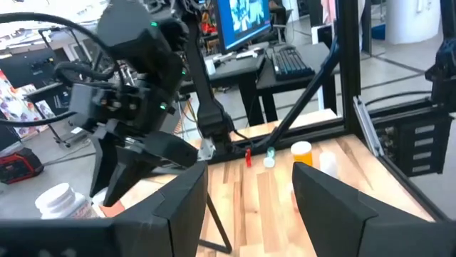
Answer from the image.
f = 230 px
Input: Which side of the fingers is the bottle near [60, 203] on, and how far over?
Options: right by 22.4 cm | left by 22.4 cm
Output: left by 22.4 cm
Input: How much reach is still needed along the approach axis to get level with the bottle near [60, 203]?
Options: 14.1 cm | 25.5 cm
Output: 14.1 cm
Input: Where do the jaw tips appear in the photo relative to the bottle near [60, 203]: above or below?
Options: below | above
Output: above
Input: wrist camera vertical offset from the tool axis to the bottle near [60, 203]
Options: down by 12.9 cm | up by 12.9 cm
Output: down by 12.9 cm
